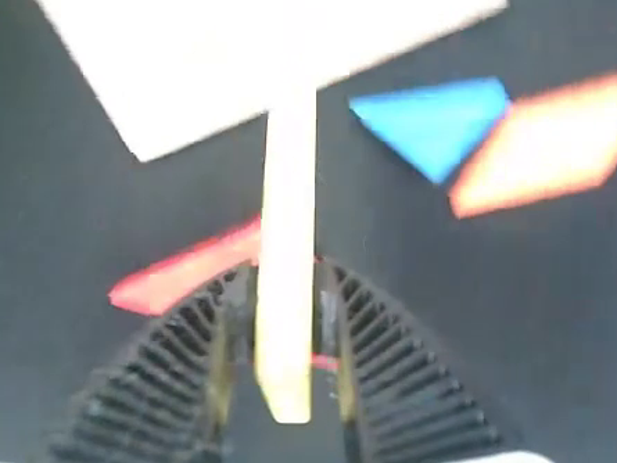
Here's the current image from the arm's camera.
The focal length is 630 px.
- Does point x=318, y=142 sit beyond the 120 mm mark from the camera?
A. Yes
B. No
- A.
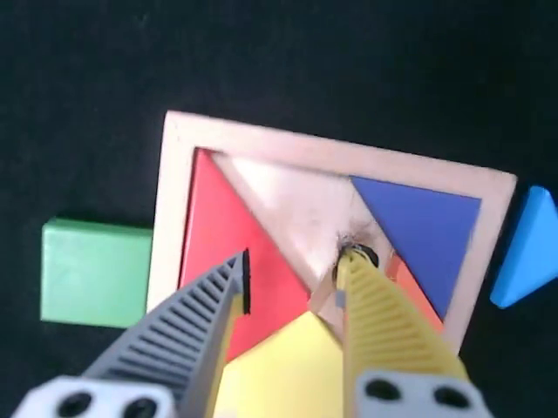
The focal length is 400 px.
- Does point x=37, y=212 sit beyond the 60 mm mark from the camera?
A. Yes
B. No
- A.
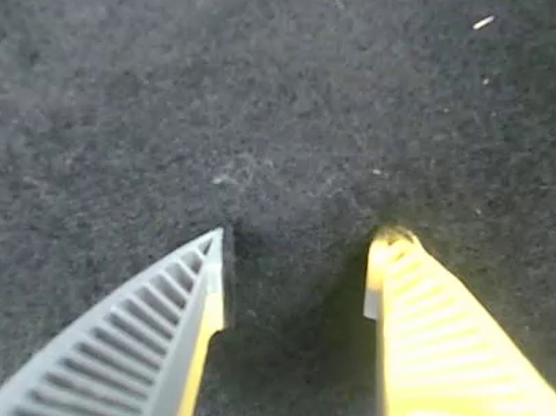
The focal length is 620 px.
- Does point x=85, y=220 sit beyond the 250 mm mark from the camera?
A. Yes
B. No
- B.
